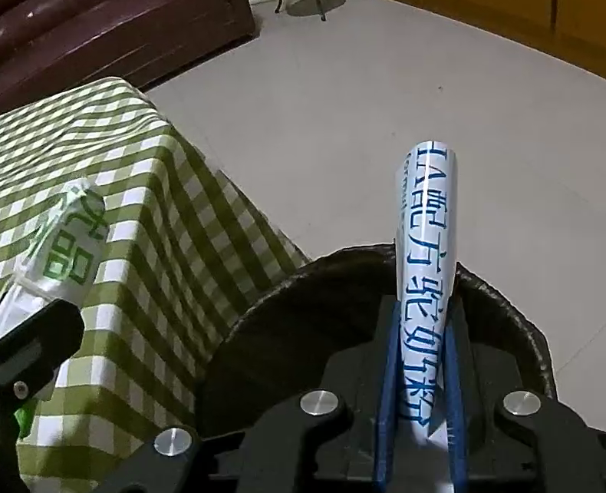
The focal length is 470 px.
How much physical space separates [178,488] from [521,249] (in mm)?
918

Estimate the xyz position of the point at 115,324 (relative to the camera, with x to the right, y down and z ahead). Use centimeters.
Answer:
(-8.7, 3.6, 20.4)

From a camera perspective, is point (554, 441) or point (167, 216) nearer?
point (554, 441)

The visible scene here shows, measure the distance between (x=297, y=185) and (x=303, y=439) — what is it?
111.7 centimetres

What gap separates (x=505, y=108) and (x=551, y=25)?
1.216 ft

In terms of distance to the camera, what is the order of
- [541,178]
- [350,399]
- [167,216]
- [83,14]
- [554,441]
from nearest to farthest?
[554,441] → [350,399] → [167,216] → [541,178] → [83,14]

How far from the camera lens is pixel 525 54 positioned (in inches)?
52.61

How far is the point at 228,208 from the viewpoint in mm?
362

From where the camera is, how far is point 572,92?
3.749ft

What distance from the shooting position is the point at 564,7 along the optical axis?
1.121m

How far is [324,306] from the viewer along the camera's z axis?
1.113 ft

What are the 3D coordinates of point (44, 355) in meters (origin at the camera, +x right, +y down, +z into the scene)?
(-0.088, 0.037, 0.138)

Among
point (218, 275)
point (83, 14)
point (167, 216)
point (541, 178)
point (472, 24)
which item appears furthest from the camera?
point (83, 14)

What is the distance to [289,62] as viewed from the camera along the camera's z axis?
166.3cm

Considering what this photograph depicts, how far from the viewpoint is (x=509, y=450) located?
67mm

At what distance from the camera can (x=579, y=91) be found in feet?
3.740

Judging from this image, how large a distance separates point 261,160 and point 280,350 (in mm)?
1006

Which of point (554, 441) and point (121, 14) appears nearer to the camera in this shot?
point (554, 441)

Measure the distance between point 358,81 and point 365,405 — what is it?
1.475 metres

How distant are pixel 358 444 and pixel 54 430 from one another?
15.5 cm

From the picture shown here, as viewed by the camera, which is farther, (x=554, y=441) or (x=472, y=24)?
(x=472, y=24)

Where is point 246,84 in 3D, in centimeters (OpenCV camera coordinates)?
(-21.8, -56.1, 162.2)

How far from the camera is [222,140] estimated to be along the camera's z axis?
1410 millimetres
